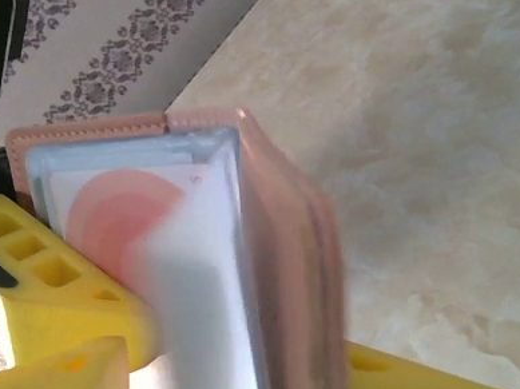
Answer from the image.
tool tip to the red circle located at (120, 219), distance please It measures 5.0 centimeters.
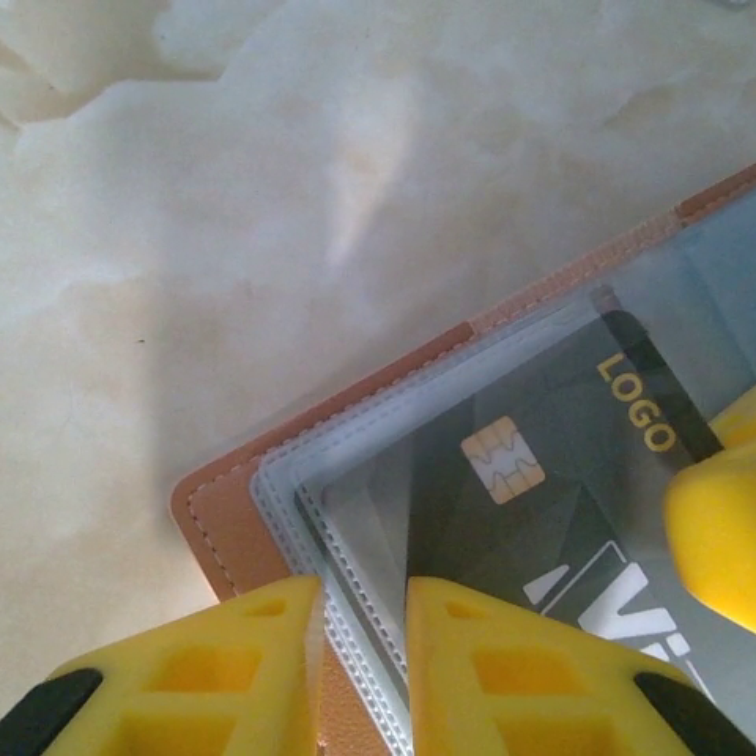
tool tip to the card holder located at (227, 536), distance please It measures 2.4 centimeters.
